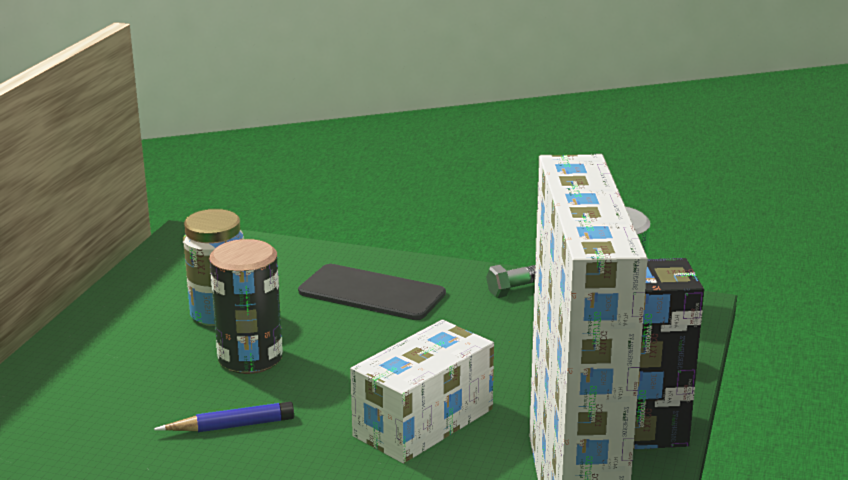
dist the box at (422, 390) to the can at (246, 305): 0.7 ft
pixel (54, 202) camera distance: 4.9 ft
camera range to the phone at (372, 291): 4.9 ft
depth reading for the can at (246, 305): 4.3 ft
